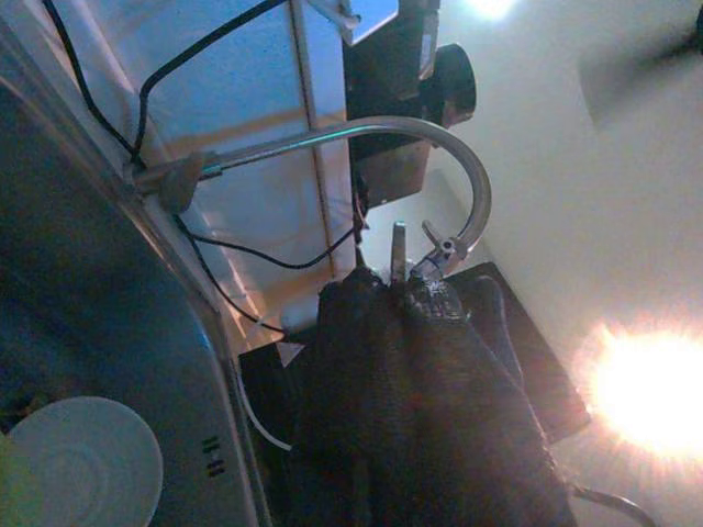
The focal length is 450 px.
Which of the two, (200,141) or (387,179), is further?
(387,179)

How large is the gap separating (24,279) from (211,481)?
287 millimetres

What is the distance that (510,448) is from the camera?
5.9 cm

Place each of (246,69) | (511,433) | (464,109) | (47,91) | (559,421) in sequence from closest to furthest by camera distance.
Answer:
(511,433) → (47,91) → (246,69) → (559,421) → (464,109)

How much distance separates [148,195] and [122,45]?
5.46 inches

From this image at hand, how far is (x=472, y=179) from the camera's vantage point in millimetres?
417

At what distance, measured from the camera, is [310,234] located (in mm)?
700

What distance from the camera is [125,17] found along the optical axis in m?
0.347

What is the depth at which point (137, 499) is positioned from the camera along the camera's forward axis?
1.498ft

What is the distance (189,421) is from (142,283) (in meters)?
0.173

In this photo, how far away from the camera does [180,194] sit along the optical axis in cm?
40.7

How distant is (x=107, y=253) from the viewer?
0.430m

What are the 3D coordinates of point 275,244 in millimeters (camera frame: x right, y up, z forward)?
(-121, 38, 697)

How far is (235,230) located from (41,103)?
0.355 m

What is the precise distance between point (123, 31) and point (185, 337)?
0.335m

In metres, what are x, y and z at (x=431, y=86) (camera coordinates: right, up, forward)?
(0.118, 0.275, 0.665)

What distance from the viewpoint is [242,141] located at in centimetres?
48.2

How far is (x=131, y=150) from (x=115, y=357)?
245mm

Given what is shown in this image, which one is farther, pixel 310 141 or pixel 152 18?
pixel 310 141

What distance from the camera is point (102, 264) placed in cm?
44.0

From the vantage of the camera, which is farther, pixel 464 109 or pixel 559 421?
pixel 464 109

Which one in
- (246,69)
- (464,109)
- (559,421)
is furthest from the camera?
(464,109)

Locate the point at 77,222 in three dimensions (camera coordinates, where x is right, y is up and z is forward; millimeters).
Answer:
(-239, 41, 384)
